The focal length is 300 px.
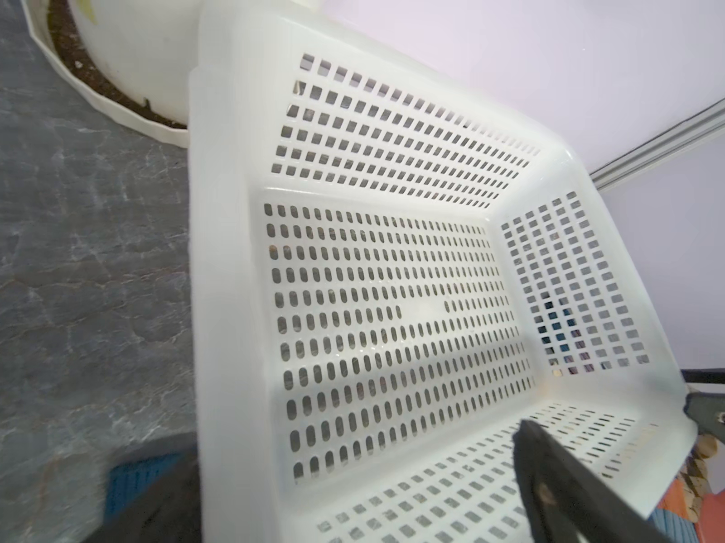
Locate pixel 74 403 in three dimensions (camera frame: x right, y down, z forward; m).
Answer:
(-0.135, 0.058, 0.148)

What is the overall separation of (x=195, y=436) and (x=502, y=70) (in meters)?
0.464

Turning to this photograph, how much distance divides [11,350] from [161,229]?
0.273ft

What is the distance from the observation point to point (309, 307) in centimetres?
19.8

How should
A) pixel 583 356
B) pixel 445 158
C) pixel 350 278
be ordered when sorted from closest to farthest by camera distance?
1. pixel 350 278
2. pixel 445 158
3. pixel 583 356

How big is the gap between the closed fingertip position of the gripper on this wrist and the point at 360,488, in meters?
0.101

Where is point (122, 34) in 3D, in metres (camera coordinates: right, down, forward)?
(-0.126, -0.117, 0.162)

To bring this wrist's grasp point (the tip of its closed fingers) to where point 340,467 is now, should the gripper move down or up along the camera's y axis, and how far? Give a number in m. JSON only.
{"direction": "down", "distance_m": 0.054}

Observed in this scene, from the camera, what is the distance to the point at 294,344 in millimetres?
185

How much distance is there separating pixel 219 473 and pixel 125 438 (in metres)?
0.122

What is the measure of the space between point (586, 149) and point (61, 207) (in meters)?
0.717

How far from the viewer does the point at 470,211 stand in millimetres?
328

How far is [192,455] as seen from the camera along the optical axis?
0.076 metres

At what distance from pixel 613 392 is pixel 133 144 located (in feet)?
1.331

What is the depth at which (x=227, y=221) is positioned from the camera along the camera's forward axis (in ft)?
0.296

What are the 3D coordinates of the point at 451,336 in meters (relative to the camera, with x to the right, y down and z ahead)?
(0.077, 0.052, 0.259)

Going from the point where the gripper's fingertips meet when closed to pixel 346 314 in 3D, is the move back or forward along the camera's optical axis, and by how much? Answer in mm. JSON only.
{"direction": "forward", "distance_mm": 119}

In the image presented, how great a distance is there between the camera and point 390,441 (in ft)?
0.642

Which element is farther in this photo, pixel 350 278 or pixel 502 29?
pixel 502 29

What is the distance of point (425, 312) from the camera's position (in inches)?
9.92

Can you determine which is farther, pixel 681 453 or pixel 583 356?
pixel 583 356

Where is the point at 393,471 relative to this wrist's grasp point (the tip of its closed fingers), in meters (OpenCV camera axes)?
(0.017, 0.064, 0.090)

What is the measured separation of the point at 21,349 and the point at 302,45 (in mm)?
188

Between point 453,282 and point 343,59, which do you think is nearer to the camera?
point 343,59

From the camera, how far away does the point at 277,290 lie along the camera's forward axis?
0.191 metres

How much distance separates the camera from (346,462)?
0.581 feet

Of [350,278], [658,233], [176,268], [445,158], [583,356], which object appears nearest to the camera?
[176,268]
